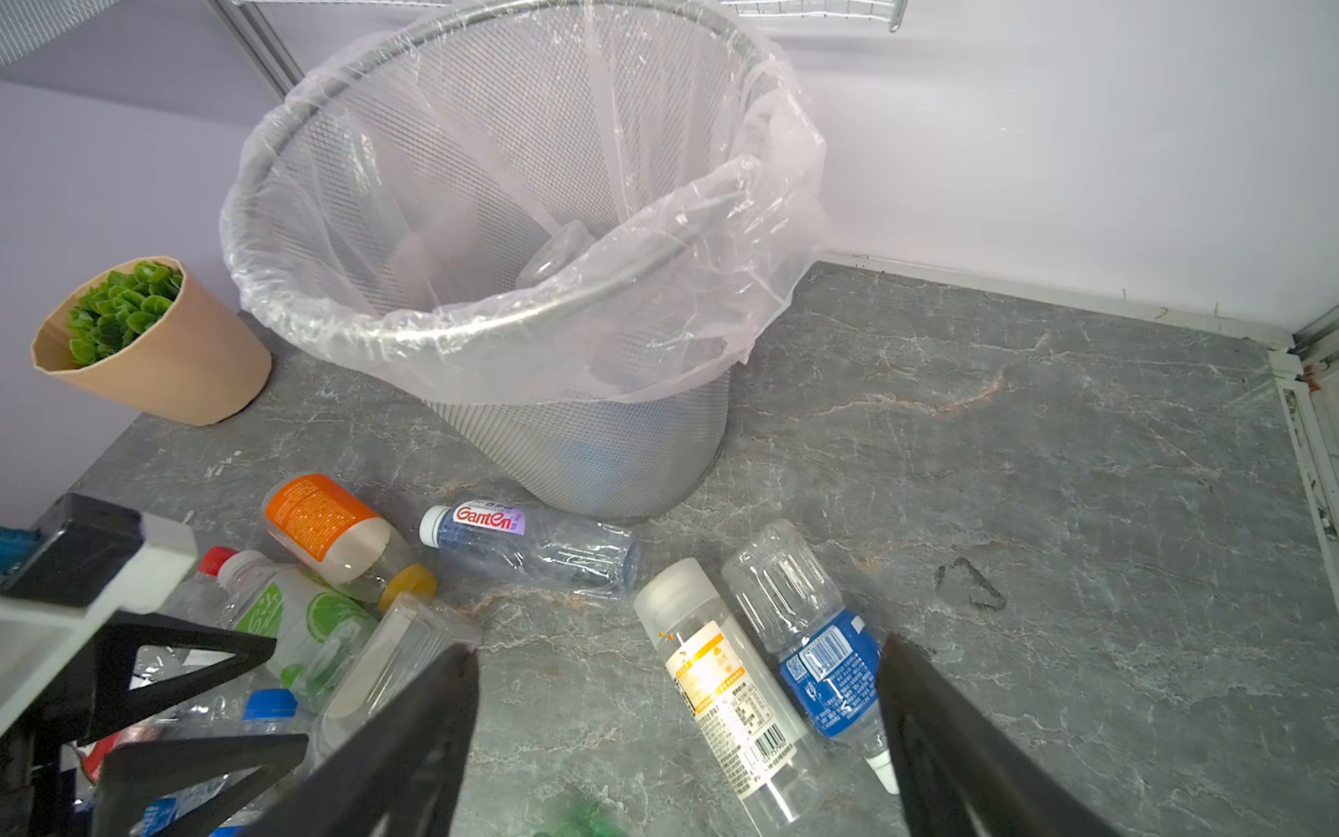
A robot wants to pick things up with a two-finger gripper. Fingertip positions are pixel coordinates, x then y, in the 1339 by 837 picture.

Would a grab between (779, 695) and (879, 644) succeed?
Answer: Yes

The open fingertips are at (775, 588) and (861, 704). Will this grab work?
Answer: No

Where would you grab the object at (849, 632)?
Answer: [[766, 684], [862, 605]]

